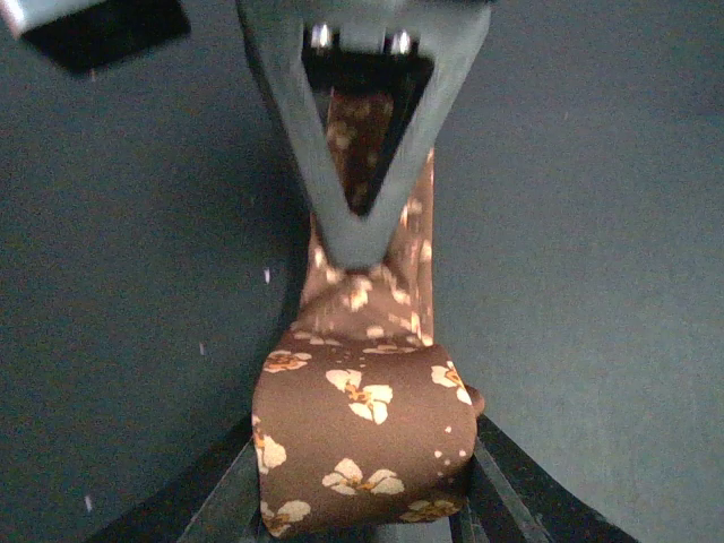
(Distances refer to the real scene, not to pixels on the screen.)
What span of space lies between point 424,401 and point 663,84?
229 millimetres

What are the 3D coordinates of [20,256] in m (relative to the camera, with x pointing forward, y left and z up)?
(0.153, 0.119, 0.007)

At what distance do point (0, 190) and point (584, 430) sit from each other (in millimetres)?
222

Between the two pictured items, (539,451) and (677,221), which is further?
(677,221)

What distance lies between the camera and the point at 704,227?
0.576ft

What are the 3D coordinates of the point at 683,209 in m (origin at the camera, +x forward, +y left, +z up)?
(0.179, -0.131, 0.027)

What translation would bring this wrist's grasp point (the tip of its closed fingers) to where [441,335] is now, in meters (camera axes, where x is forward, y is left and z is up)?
(0.051, -0.025, 0.013)

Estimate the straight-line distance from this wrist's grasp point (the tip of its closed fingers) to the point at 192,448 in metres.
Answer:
0.060

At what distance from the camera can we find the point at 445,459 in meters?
0.073

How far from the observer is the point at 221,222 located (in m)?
0.165

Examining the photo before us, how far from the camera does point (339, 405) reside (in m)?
0.075

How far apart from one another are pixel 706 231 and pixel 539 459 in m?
0.120

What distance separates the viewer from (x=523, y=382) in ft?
0.461

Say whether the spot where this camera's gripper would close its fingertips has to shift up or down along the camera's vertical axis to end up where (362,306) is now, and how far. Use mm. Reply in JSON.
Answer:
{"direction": "up", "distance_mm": 25}

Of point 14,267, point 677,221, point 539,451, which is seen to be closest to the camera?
point 539,451

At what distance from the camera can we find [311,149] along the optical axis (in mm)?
119

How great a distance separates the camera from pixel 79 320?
5.62 inches

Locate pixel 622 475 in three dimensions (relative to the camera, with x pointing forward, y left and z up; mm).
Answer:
(128, -76, -59)

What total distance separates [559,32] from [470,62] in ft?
0.508

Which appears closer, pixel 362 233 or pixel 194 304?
pixel 362 233

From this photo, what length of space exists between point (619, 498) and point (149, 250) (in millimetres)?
169

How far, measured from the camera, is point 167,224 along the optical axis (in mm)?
163

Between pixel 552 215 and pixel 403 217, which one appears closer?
pixel 403 217

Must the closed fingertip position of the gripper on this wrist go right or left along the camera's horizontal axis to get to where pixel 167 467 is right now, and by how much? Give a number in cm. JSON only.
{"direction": "left", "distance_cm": 5.5}

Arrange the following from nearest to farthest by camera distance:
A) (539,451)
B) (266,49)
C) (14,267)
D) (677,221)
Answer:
1. (266,49)
2. (539,451)
3. (14,267)
4. (677,221)

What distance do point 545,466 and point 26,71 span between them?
261mm

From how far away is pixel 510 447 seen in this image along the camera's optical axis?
70 mm
